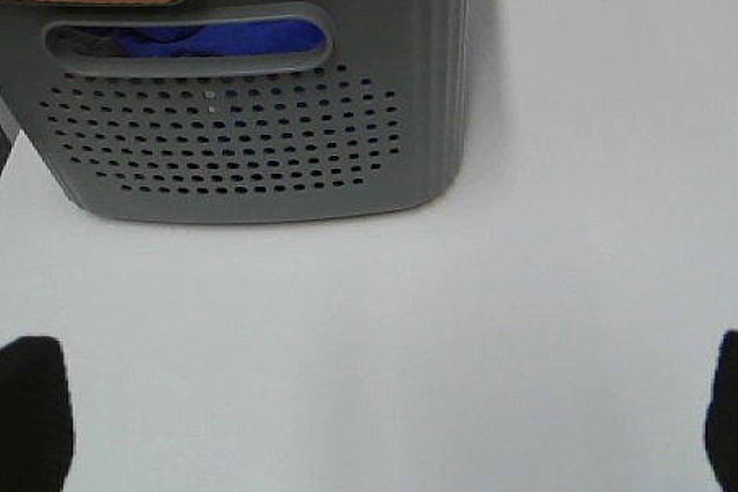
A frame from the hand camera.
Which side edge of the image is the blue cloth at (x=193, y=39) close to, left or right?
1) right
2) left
2)
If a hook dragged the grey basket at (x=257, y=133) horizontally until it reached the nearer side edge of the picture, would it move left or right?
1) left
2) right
1)
